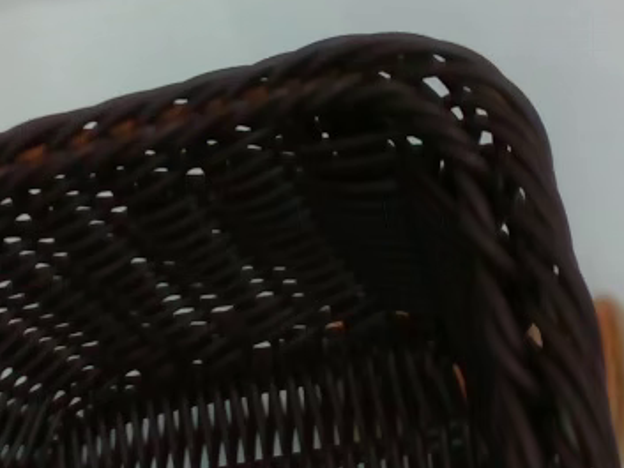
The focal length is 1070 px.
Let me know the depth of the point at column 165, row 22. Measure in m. About 0.44 m.
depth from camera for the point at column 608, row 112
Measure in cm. It's roughly 37 cm from the lens.
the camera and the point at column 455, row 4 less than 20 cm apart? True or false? False.
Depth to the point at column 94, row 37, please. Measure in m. Estimated at 0.44 m.
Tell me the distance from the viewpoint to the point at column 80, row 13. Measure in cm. Close to 45 cm.
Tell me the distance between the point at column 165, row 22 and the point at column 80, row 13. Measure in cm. They're about 4 cm apart.
